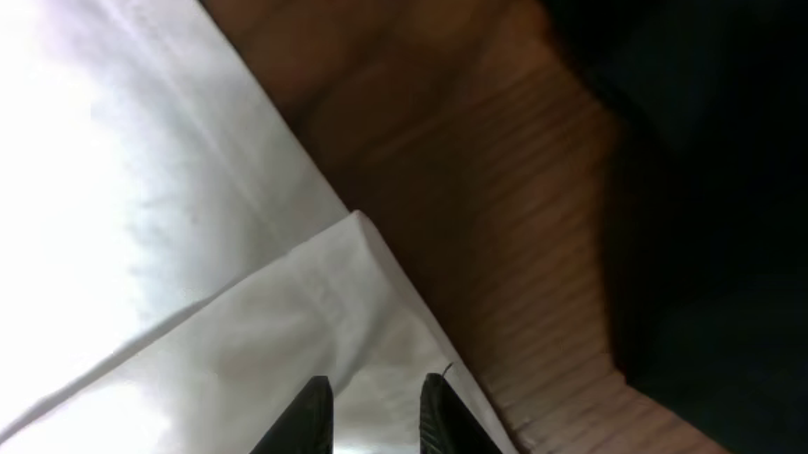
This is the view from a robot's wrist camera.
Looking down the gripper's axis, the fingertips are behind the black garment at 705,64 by 2 cm.
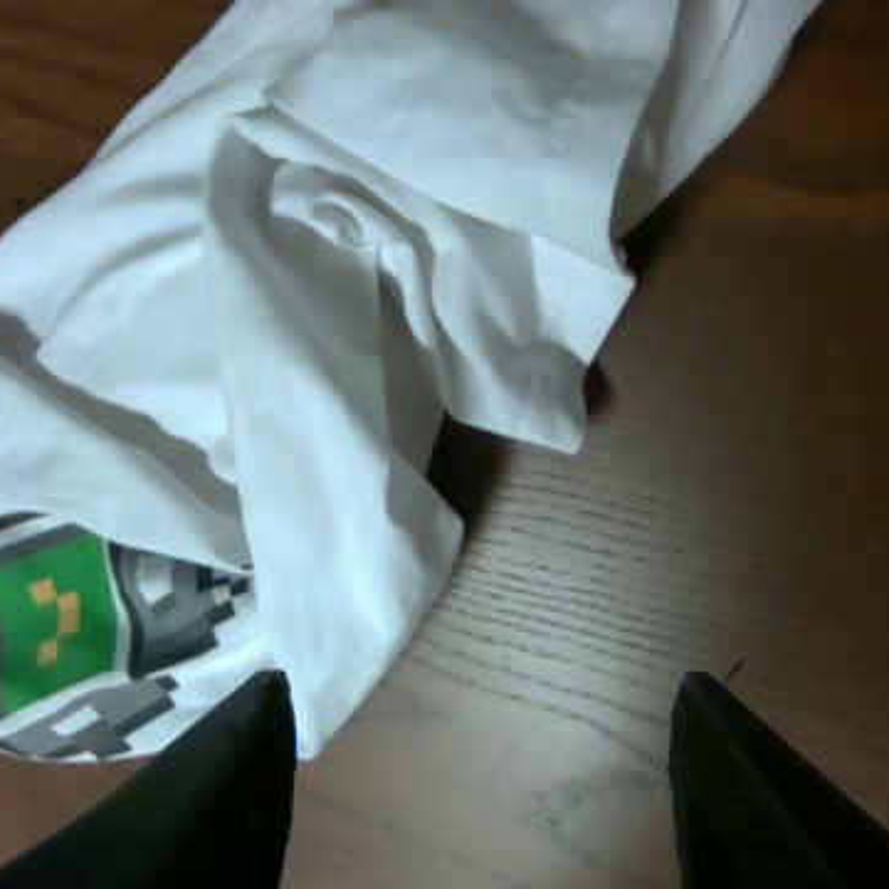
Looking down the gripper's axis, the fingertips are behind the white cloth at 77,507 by 18 cm.
